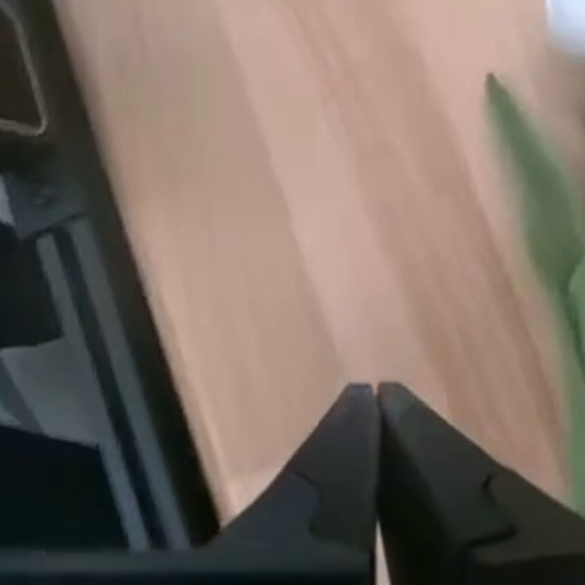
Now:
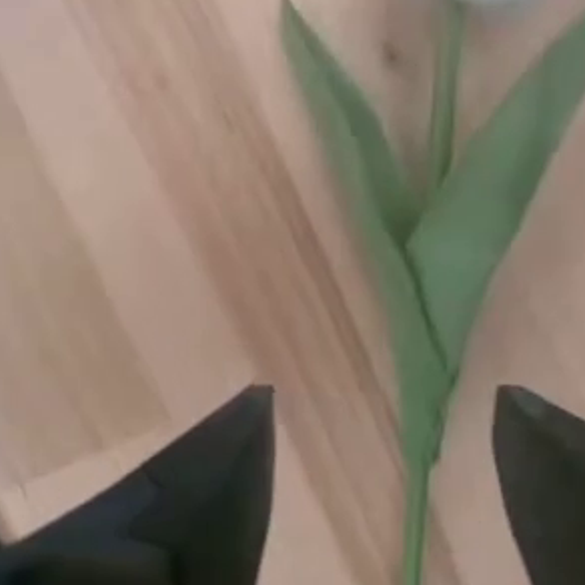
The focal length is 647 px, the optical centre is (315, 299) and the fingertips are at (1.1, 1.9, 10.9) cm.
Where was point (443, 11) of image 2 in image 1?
out of view
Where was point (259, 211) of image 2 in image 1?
[460, 261]
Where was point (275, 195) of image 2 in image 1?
[474, 247]
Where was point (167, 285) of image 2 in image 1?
[378, 324]
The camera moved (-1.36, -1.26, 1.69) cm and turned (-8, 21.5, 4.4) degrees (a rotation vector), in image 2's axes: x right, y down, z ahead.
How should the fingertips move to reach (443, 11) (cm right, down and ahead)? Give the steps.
Same point in image 1: out of view, so can't triangulate
Depth: about 13.4 cm
Right of the camera = (x - centre x) * depth / focal length = (443 - 315) * 13.4 / 647 = 2.7 cm
Down from the camera = (y - centre y) * depth / focal length = (11 - 299) * 13.4 / 647 = -6.0 cm
Offset = (right, down, depth) - fingertips = (2.7, -6.0, 13.4) - (1.1, 1.9, 10.9) = (1.6, -7.9, 2.5) cm
Between the fingers? no
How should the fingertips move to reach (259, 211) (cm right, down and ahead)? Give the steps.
Same point in image 1: (460, 261)
Lens distortion: small
Without the rotation = (460, 261) rotated by (8, -21.5, -4.4) degrees = (207, 167)
Shift in x = 207 - 259 = -52 px
Pixels from centre = 207 - 315 = -108 px
Depth = (focal length * move right - pixels from centre * move ahead) / shift = (647 * (-1.36) - (-108) * 1.69) / (-52) = (-879.92 - (-182.52)) / (-52) = -697.4 / (-52) = 13.4 cm
Right of the camera = (x - centre x) * depth / focal length = (259 - 315) * 13.4 / 647 = -1.2 cm
Down from the camera = (y - centre y) * depth / focal length = (211 - 299) * 13.4 / 647 = -1.8 cm
Offset = (right, down, depth) - fingertips = (-1.2, -1.8, 13.4) - (1.1, 1.9, 10.9) = (-2.3, -3.7, 2.5) cm
Between the fingers? no
